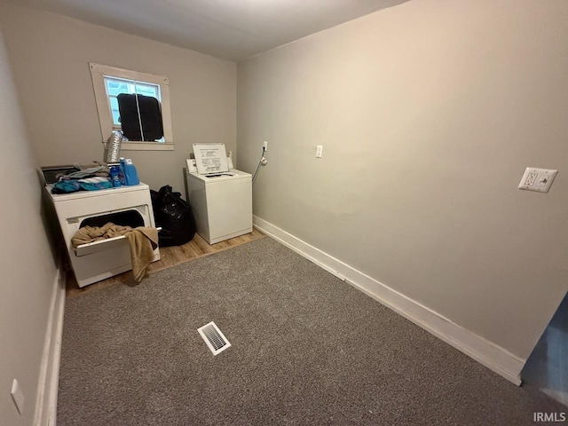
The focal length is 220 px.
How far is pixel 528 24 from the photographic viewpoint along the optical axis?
40.6 inches

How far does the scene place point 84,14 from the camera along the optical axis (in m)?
1.82

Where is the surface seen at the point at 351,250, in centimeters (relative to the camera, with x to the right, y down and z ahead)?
(62, 35, 204)

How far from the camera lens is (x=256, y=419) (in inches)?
41.8

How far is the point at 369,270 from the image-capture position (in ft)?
6.32

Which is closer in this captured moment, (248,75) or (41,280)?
(41,280)

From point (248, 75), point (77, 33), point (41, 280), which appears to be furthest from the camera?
point (248, 75)

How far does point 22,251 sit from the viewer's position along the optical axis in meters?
1.11

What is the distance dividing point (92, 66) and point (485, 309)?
3.68 metres

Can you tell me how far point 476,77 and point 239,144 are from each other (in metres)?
2.61

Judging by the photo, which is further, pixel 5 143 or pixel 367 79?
pixel 367 79

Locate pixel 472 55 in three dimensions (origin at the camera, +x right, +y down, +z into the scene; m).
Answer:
(1.02, -0.85, 1.19)

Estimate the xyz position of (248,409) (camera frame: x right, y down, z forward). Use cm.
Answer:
(-17, 98, 110)

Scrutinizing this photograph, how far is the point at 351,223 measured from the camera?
1.98m

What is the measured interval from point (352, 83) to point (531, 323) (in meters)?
1.91

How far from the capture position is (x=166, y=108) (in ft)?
8.30

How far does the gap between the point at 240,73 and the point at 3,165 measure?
8.32ft

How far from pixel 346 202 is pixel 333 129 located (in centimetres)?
66

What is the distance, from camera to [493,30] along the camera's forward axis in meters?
1.12

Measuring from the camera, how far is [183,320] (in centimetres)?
157

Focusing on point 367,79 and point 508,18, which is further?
point 367,79

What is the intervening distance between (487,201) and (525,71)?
65cm

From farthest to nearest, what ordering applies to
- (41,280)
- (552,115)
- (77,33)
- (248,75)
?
(248,75) > (77,33) > (41,280) > (552,115)
